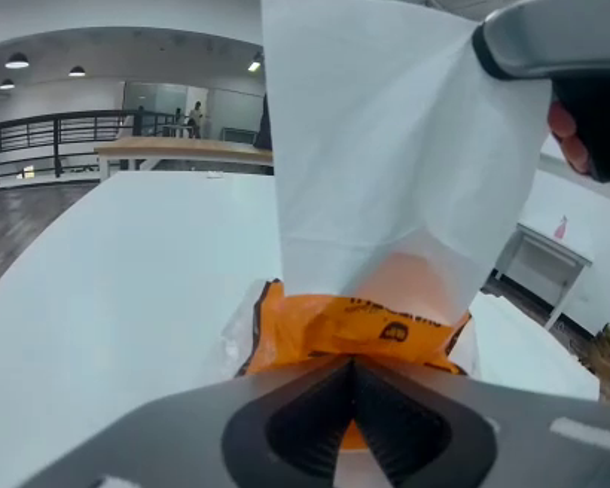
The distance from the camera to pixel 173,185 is 20.5in.
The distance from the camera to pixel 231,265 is 11.0in.
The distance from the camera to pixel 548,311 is 50.8in.
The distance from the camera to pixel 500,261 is 68.6in.
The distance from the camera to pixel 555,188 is 47.4in.
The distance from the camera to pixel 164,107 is 185.4in.
